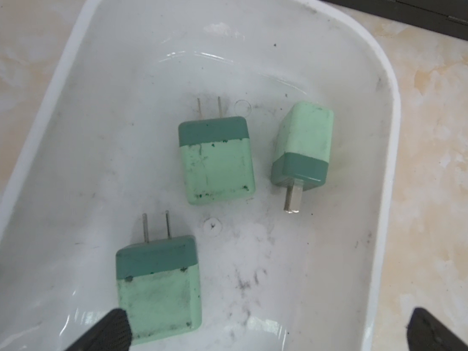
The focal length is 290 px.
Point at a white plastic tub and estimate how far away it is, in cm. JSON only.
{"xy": [187, 30], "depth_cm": 18.3}
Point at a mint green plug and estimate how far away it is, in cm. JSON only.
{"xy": [306, 129], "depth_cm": 16.4}
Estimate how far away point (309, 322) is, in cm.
17.4
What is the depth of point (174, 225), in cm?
17.9
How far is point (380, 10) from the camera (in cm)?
23.1
